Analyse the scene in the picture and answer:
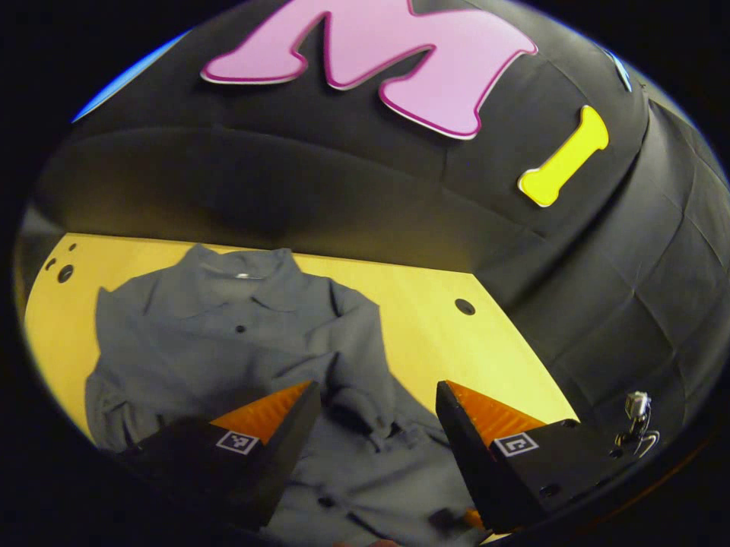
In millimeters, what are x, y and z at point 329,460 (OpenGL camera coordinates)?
(-40, -210, -171)

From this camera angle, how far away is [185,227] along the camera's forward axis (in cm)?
31.4

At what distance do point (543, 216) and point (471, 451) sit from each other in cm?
56.9

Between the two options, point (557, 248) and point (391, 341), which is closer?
point (391, 341)

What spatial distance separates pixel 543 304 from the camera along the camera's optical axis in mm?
618

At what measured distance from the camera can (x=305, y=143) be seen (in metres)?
0.245

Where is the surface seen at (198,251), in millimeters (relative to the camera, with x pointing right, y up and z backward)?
(-269, 42, -324)

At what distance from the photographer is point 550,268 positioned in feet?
1.859

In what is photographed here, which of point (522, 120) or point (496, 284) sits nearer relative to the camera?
point (522, 120)

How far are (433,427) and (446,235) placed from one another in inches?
14.82

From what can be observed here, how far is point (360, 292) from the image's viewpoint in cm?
37.8

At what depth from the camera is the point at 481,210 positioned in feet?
1.304

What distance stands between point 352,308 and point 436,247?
243 millimetres

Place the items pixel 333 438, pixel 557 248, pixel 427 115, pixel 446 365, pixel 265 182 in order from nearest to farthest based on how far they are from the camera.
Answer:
pixel 333 438 < pixel 427 115 < pixel 265 182 < pixel 446 365 < pixel 557 248

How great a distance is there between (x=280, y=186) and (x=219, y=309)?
7.94 inches

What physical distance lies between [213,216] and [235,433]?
0.344 metres

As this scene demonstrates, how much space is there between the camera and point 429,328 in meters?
0.397

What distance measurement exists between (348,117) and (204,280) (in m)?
0.310

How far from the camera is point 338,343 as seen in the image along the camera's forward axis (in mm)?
296

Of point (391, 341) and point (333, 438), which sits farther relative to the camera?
point (391, 341)

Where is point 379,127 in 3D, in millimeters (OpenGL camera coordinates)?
(15, 199, -242)

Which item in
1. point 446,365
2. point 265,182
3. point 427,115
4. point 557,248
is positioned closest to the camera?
point 427,115

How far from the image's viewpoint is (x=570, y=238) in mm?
496
